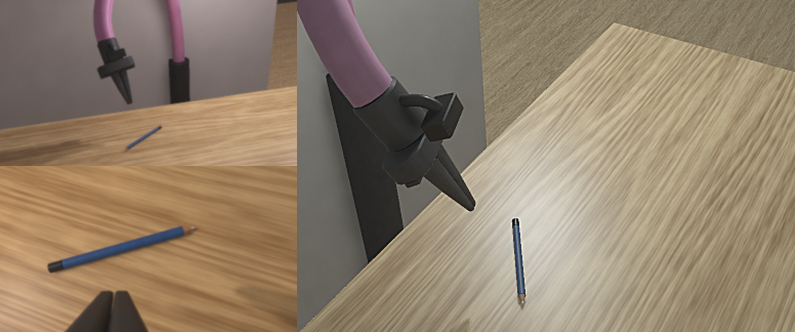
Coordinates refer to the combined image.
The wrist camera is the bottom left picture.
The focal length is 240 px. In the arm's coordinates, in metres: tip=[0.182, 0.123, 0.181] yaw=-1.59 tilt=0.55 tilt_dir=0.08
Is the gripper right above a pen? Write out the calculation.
Pen: at (117, 249)
Where the gripper would land: (127, 306)
Offset right in the picture ≈ -0.008 m
Offset up in the picture ≈ 0.053 m
Picture right, in the arm's axes = (cos(yaw), sin(yaw)) = (cos(-1.59), sin(-1.59)) = (-0.019, -1.000)
Picture up, in the arm's axes = (-sin(yaw), cos(yaw)) = (1.000, -0.019)
Move = offset right * picture right + offset up * picture up = -0.008 * (-0.019, -1.000) + 0.053 * (1.000, -0.019) = (0.053, 0.007) m
Target = tip + move = (0.182, 0.123) + (0.053, 0.007) = (0.235, 0.130) m
Distance to move = sqrt(0.053^2 + 0.007^2) = 0.053 m
Lined up (within 0.02 m)? 0.053 >= 0.02, so no
